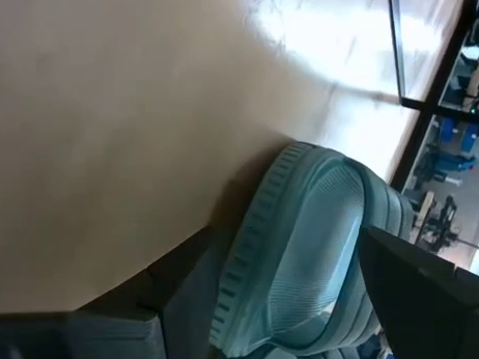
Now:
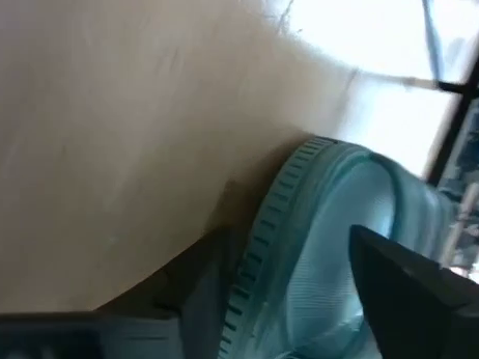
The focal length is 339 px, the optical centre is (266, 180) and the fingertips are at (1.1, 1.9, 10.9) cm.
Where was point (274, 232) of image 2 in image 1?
[264, 225]
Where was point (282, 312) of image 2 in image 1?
[265, 301]
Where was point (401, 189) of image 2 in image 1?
[371, 191]
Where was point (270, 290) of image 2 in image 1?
[261, 274]
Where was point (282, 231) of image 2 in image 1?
[271, 224]
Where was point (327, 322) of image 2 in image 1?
[300, 312]
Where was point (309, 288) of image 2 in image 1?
[287, 281]
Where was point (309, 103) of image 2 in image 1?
[295, 111]
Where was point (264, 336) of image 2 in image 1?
[254, 318]
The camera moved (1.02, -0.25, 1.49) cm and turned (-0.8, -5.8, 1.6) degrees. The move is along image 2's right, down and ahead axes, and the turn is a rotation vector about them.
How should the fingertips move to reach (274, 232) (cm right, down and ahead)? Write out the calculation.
Match in image 1: (264, 225)
Lens distortion: small
Without the rotation = (264, 225) rotated by (0.8, 5.8, -1.6) degrees = (300, 220)
Parallax in x = 300 - 274 = 26 px
Pixels from centre = 300 - 266 = 34 px
Depth = (focal length * move right - pixels from centre * move ahead) / parallax = (339 * 1.02 - 34 * 1.49) / 26 = (345.78 - 50.66) / 26 = 295.12 / 26 = 11.4 cm
Right of the camera = (x - centre x) * depth / focal length = (274 - 266) * 11.4 / 339 = 0.3 cm
Down from the camera = (y - centre y) * depth / focal length = (232 - 180) * 11.4 / 339 = 1.7 cm
From the fingertips = (right, down, depth) - fingertips = (0.3, 1.7, 11.4) - (1.1, 1.9, 10.9) = (-0.8, -0.2, 0.5) cm
Between the fingers? yes
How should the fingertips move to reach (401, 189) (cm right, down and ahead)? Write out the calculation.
Match in image 1: (371, 191)
Lens distortion: small
Without the rotation = (371, 191) rotated by (0.8, 5.8, -1.6) degrees = (410, 183)
Parallax in x = 410 - 401 = 9 px, too small to triangulate
Depth ~ 13.9 cm
Right of the camera = (x - centre x) * depth / focal length = (401 - 266) * 13.9 / 339 = 5.5 cm
Down from the camera = (y - centre y) * depth / focal length = (189 - 180) * 13.9 / 339 = 0.4 cm
From the fingertips = (right, down, depth) - fingertips = (5.5, 0.4, 13.9) - (1.1, 1.9, 10.9) = (4.4, -1.5, 3.0) cm
Between the fingers? no
